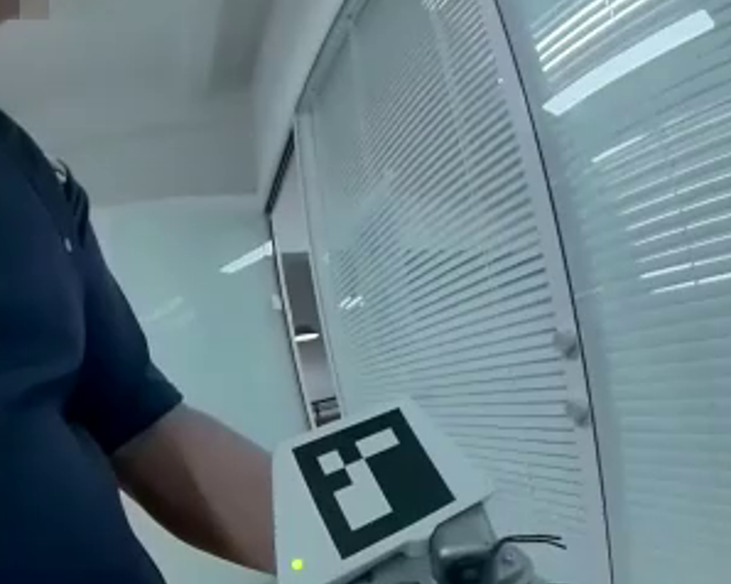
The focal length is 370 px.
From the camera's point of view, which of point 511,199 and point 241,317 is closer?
point 511,199

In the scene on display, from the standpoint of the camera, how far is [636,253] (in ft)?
1.237

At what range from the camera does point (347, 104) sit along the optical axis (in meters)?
1.233

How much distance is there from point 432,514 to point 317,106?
163.3 cm

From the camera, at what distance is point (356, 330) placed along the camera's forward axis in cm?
123.1

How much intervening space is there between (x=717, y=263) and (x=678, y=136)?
6.06 inches

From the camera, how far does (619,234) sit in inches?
15.76

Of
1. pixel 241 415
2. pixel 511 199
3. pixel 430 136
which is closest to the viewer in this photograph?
pixel 511 199

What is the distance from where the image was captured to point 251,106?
2.712m

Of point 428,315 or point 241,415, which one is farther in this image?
point 241,415

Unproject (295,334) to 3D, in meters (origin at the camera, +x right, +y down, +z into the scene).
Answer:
(-0.429, 0.251, 2.352)

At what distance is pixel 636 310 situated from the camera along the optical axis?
0.374 m

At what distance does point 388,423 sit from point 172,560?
2.412m

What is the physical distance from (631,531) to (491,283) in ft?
1.506

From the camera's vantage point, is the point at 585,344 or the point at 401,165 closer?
the point at 585,344

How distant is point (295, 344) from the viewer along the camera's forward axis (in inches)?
92.22

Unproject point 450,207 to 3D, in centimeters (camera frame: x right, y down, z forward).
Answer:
(15.7, -16.8, 73.2)

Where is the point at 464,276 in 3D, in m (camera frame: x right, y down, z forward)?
(0.182, -0.034, 0.695)

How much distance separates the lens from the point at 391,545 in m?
0.127

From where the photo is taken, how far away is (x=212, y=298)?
7.488ft

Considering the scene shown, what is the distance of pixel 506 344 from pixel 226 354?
1959 mm

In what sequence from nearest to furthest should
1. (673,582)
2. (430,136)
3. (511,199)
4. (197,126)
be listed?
(673,582)
(511,199)
(430,136)
(197,126)

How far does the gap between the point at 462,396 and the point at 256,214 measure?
2101mm
